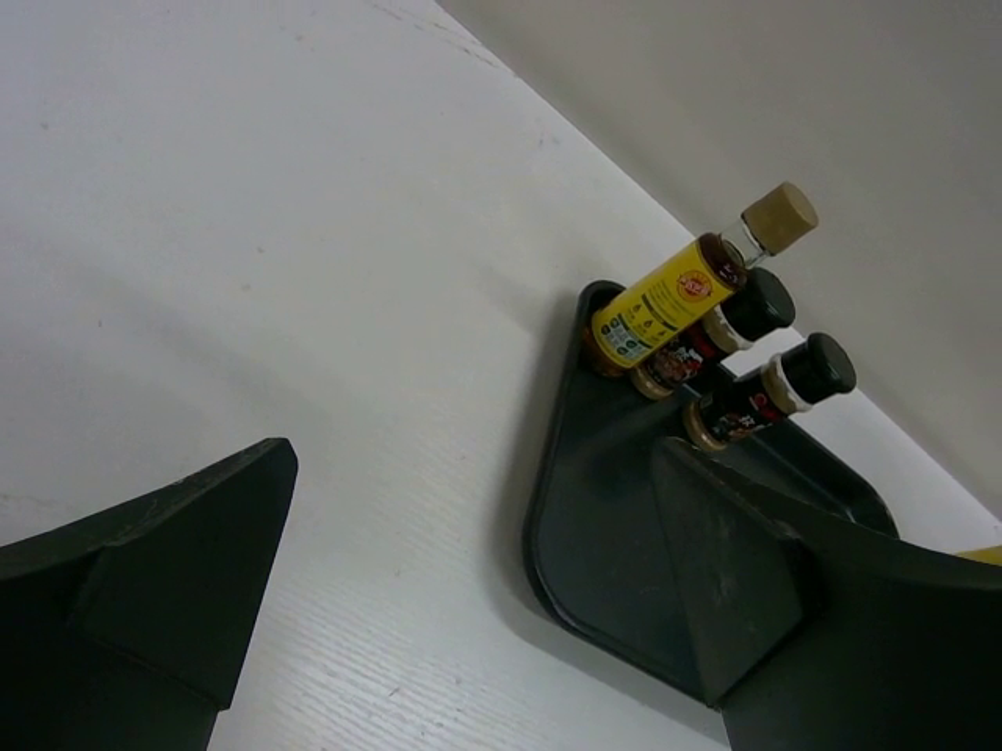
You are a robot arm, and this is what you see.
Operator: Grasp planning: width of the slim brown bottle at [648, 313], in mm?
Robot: About 36 mm
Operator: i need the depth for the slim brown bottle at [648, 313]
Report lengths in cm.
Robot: About 35.7 cm
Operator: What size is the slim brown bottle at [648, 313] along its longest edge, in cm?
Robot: About 15.1 cm
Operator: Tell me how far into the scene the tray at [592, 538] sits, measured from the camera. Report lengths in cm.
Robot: About 32.9 cm
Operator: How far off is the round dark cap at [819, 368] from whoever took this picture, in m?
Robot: About 0.350 m
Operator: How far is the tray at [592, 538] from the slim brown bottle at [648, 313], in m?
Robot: About 0.133 m
